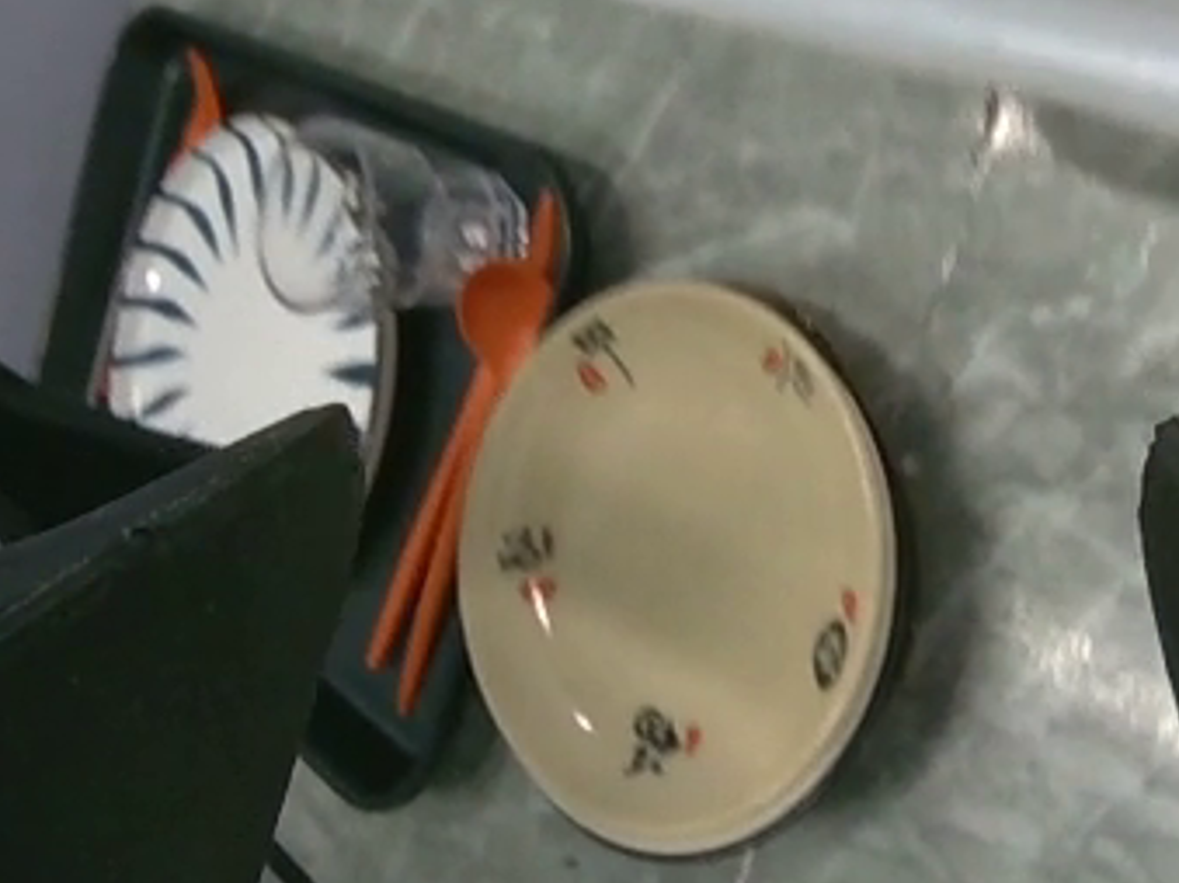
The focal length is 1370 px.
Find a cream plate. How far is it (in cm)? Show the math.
Location: (679, 509)
Edges: (678, 283), (678, 853)
Apparent size = 853 - 283 = 570 px
Actual size ≈ 15.5 cm
Distance from the camera = focal length × actual size / apparent size = 1370 × 15.5 / 570 = 37.3 cm
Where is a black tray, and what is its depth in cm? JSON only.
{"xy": [370, 756], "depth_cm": 49.0}
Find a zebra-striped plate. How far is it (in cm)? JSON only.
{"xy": [210, 352], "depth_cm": 59.2}
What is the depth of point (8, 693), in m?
0.09
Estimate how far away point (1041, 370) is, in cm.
35.6
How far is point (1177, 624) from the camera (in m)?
0.14
